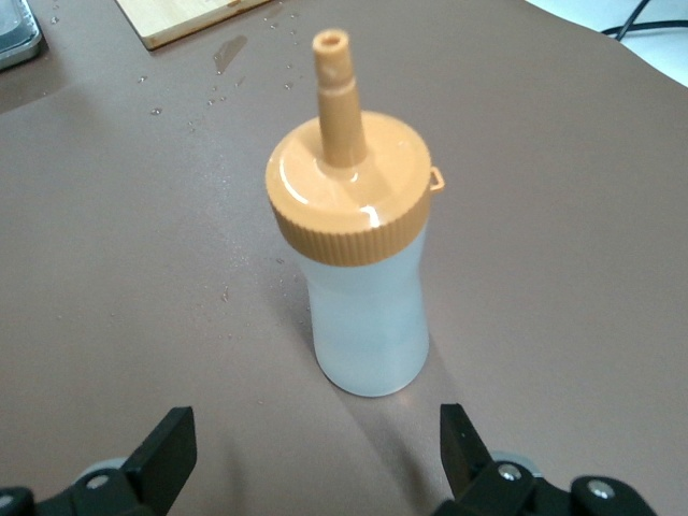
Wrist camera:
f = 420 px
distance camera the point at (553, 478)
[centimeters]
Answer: 21.1 centimeters
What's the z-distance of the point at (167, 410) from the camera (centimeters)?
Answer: 25.2 centimeters
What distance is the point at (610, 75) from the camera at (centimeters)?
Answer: 36.2 centimeters
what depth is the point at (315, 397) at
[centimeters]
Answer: 24.7 centimeters
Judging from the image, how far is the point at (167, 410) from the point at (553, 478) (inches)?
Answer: 8.7 inches
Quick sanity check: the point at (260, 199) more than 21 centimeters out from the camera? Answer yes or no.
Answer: yes
